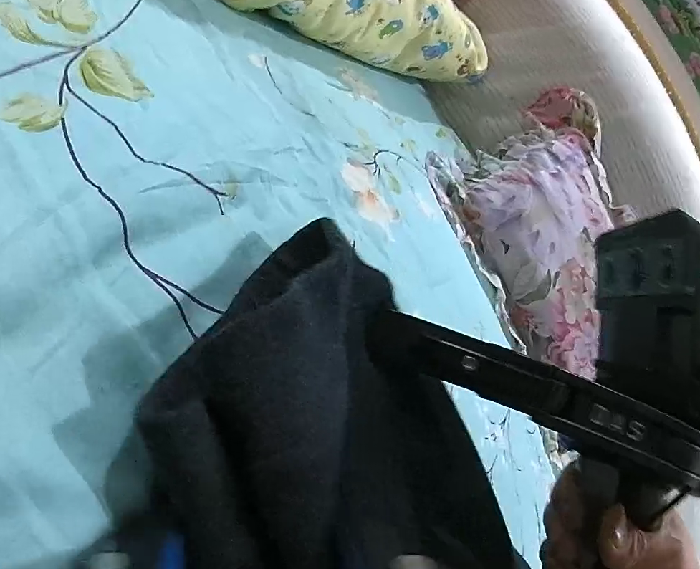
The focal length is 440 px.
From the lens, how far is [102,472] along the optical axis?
0.080 metres

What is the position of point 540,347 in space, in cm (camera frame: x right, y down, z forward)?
(23.8, 6.6, 50.7)

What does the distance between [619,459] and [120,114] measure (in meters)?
0.210

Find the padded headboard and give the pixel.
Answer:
(592,64)

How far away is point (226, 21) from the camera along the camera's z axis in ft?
0.824

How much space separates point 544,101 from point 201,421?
0.614m

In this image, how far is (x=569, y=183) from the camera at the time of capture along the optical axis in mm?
501

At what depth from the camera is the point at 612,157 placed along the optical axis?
52.1 centimetres

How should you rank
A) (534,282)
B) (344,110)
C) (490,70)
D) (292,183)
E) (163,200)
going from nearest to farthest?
1. (163,200)
2. (292,183)
3. (344,110)
4. (534,282)
5. (490,70)

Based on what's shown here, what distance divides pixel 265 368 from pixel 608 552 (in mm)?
177

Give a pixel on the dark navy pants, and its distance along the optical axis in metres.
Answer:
(307,458), 0.093 metres

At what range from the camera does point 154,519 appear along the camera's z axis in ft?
0.268

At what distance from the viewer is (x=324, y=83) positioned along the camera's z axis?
1.126 ft

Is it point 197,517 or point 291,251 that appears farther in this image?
point 291,251

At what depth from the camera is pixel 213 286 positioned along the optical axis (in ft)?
0.451

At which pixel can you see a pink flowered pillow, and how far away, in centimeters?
(535, 243), 48.5 centimeters

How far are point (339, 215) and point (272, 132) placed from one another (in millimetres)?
58

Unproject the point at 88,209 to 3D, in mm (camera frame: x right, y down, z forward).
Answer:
(-71, -24, 107)

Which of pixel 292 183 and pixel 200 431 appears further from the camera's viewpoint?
pixel 292 183

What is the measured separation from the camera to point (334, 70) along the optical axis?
392 millimetres
